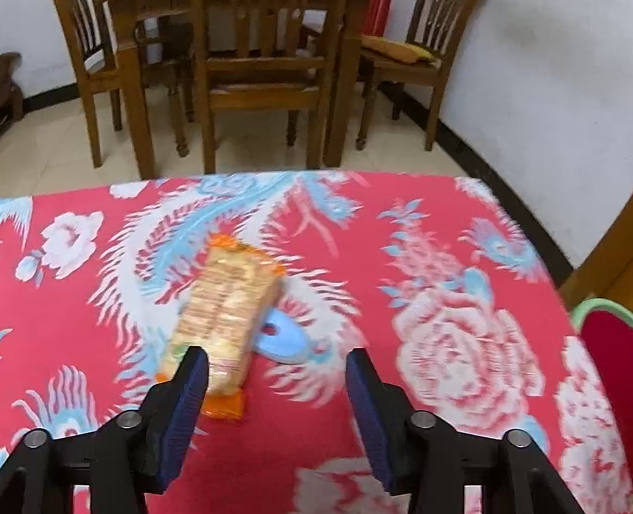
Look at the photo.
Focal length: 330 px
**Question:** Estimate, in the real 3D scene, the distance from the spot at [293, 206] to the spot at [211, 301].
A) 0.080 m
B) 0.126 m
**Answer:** B

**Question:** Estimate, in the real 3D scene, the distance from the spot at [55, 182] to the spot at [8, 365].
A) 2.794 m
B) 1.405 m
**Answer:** B

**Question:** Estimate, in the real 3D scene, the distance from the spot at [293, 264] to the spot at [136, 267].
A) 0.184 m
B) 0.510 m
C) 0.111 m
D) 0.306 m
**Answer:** C

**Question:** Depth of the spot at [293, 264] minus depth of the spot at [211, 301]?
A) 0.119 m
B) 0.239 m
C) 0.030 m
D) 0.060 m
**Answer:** D

